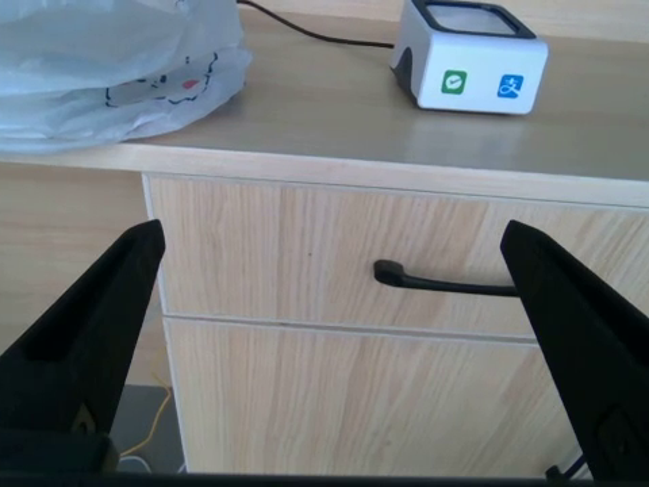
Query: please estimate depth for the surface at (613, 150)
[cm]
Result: 32.4
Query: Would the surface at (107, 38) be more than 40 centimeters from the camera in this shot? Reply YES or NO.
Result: NO
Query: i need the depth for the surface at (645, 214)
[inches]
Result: 11.8
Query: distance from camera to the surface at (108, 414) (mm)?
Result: 88
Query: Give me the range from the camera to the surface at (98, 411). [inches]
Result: 3.3
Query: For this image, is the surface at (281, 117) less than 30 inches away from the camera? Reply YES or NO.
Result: YES
